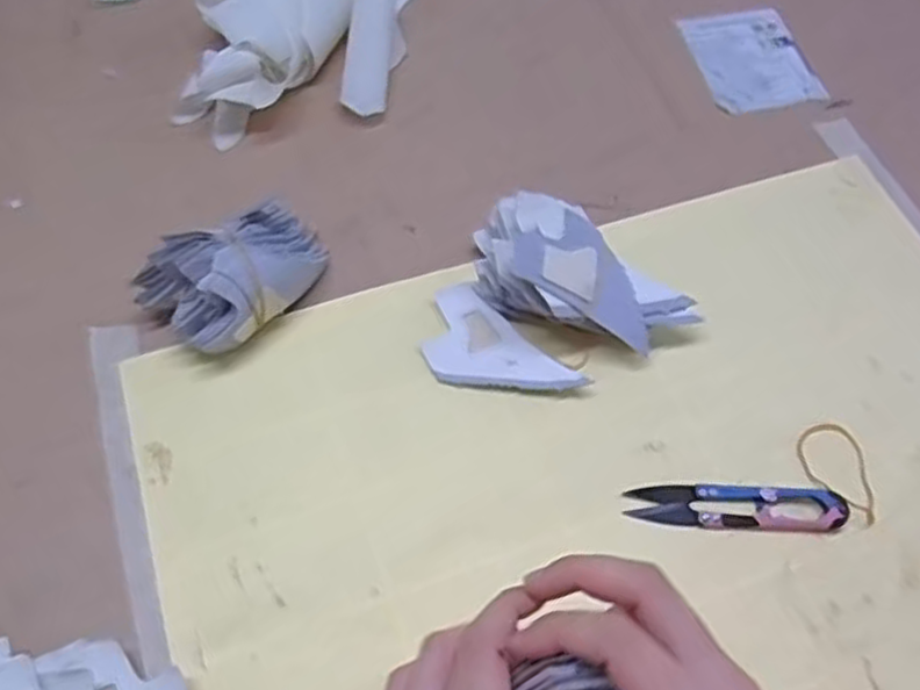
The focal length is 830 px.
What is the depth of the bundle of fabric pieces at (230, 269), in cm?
42.7
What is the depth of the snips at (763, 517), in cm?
39.4
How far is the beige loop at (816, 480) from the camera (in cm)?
40.6
